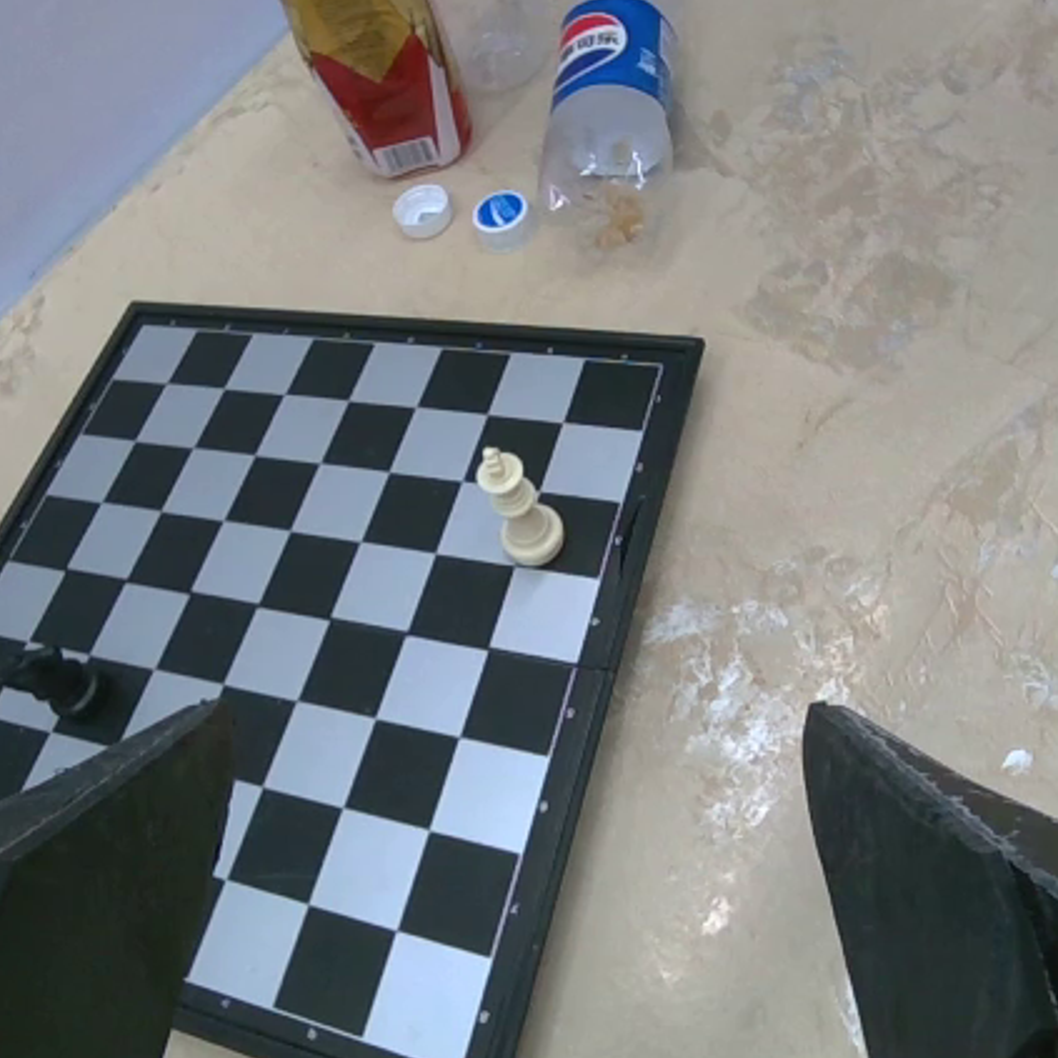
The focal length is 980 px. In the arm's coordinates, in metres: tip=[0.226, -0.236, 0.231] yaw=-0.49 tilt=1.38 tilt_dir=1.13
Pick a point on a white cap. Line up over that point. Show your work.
White cap: at (421, 211)
Going straight down, the gripper lands at: (697, 951)
Offset right in the picture ≈ -0.121 m
Offset up in the picture ≈ 0.381 m
Picture right, in the arm's axes = (cos(yaw), sin(yaw)) = (cos(-0.49), sin(-0.49)) = (0.882, -0.471)
Picture up, in the arm's axes = (-sin(yaw), cos(yaw)) = (0.471, 0.882)
Move = offset right × picture right + offset up × picture up = -0.121 × (0.882, -0.471) + 0.381 × (0.471, 0.882) = (0.073, 0.393) m
New position = tip + move = (0.226, -0.236) + (0.073, 0.393) = (0.299, 0.157) m
Distance to move = √(0.073² + 0.393²) = 0.400 m
Lined up before the move (within 0.02 m)? 0.400 ≥ 0.02, so no
